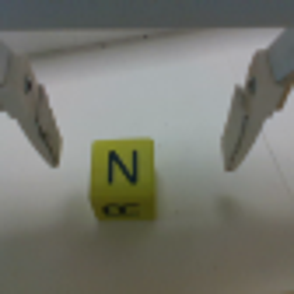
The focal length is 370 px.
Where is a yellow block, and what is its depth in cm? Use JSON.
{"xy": [124, 183], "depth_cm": 18.8}
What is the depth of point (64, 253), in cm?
20.3
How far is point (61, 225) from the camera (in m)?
0.21
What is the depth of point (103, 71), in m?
0.27
